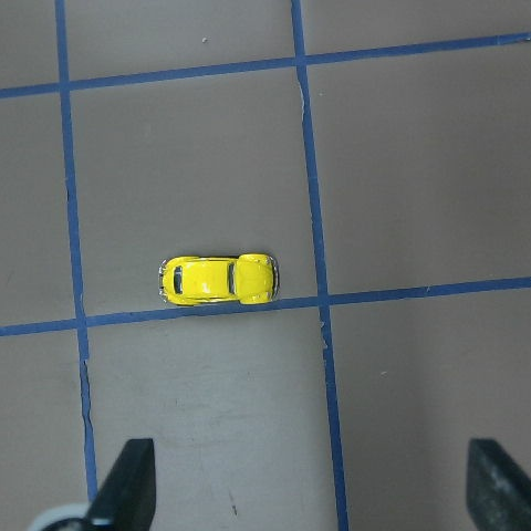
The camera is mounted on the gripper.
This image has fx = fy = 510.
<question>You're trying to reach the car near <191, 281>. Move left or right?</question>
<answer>Left</answer>
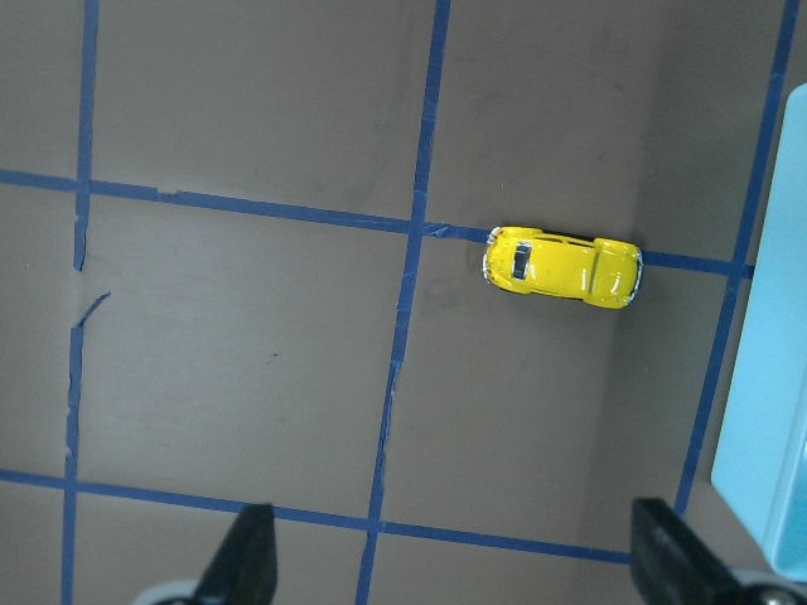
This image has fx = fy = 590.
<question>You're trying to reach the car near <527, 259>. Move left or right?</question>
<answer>Right</answer>
